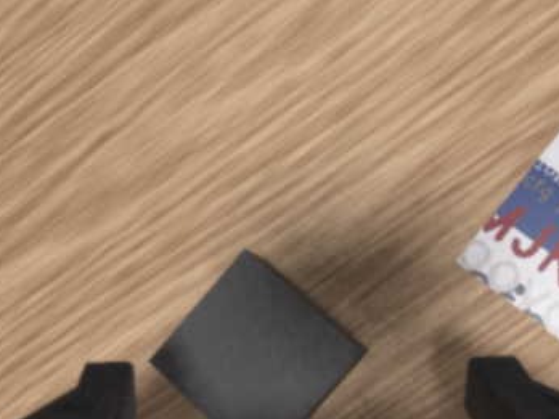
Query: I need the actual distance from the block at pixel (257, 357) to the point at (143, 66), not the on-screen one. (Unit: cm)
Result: Approximately 8.5 cm
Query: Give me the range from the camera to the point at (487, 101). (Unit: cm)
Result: Approximately 18.6 cm
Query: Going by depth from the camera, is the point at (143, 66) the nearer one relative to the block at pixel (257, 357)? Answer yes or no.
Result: No
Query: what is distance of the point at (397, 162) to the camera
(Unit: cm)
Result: Approximately 18.7 cm
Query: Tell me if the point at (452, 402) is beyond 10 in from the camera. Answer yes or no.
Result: No
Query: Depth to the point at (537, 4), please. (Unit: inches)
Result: Approximately 7.4 in
